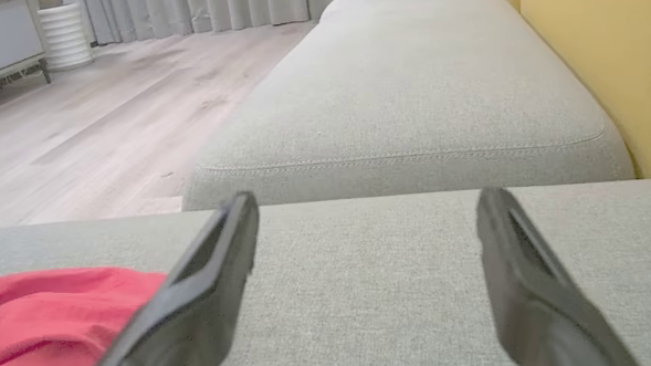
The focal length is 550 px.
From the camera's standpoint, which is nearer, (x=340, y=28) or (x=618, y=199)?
(x=618, y=199)

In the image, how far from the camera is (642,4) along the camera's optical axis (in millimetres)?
596

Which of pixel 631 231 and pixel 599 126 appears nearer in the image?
pixel 631 231

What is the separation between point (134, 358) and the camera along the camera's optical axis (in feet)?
0.243

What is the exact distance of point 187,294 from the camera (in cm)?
8.5

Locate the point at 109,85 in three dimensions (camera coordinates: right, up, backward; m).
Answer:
(-1.088, 0.495, -2.811)

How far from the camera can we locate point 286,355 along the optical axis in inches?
11.63

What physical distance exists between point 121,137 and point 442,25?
1.329 meters

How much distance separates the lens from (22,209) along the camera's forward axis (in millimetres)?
1529

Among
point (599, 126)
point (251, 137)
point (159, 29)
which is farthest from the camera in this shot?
point (159, 29)

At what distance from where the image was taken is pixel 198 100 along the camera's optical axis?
230.5 cm

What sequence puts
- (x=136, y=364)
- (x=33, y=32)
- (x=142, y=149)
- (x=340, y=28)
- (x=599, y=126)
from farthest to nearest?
(x=33, y=32)
(x=142, y=149)
(x=340, y=28)
(x=599, y=126)
(x=136, y=364)

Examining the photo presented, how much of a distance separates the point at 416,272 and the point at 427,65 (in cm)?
57.2

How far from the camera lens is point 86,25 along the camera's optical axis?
143.64 inches

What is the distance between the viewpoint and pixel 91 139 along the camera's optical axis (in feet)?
6.666

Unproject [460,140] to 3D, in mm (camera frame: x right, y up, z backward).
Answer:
(159, 50, -632)

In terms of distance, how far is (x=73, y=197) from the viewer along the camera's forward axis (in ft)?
5.122

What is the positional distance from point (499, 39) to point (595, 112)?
352 mm

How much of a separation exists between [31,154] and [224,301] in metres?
2.137

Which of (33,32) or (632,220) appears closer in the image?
(632,220)

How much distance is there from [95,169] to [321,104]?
1205mm

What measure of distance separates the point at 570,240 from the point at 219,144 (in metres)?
0.500

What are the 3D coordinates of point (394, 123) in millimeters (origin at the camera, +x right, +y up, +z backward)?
(87, 76, -682)
